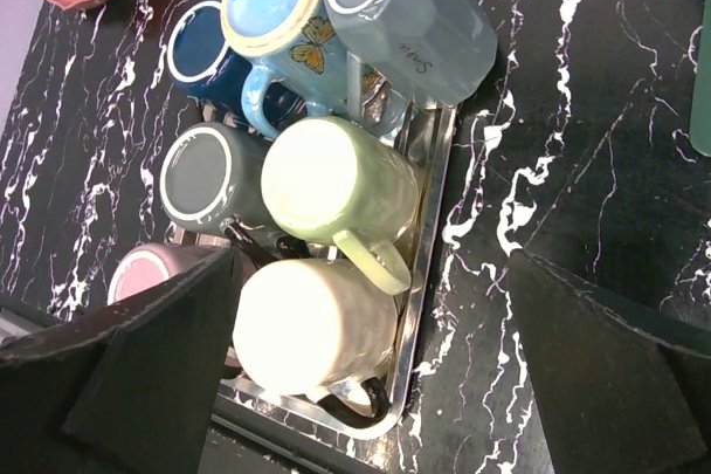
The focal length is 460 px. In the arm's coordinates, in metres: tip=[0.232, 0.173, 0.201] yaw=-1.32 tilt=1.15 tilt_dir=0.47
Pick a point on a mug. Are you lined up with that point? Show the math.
Mug: pixel (339, 187)
Where the gripper would land if lowered vertically: (498, 281)
Error right in the picture: about -0.073 m
Error up in the picture: about 0.055 m
Picture right, in the arm's axes = (cos(yaw), sin(yaw)) = (cos(-1.32), sin(-1.32)) = (0.248, -0.969)
Picture up, in the arm's axes = (-sin(yaw), cos(yaw)) = (0.969, 0.248)
Move = error right * picture right + error up * picture up = -0.073 * (0.248, -0.969) + 0.055 * (0.969, 0.248) = (0.035, 0.084) m
Target = tip + move = (0.232, 0.173) + (0.035, 0.084) = (0.267, 0.257) m
Length of the move = sqrt(0.035^2 + 0.084^2) = 0.091 m
Lined up (within 0.02 m)? 0.091 >= 0.02, so no
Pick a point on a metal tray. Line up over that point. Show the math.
Metal tray: pixel (422, 137)
Where the gripper would land if lowered vertically: (498, 281)
Error right in the picture: about -0.050 m
Error up in the picture: about 0.112 m
Picture right, in the arm's axes = (cos(yaw), sin(yaw)) = (cos(-1.32), sin(-1.32)) = (0.248, -0.969)
Picture up, in the arm's axes = (-sin(yaw), cos(yaw)) = (0.969, 0.248)
Move = error right * picture right + error up * picture up = -0.050 * (0.248, -0.969) + 0.112 * (0.969, 0.248) = (0.096, 0.076) m
Target = tip + move = (0.232, 0.173) + (0.096, 0.076) = (0.328, 0.249) m
Length of the move = sqrt(0.096^2 + 0.076^2) = 0.122 m
Lined up before moving (within 0.02 m)? 0.122 >= 0.02, so no
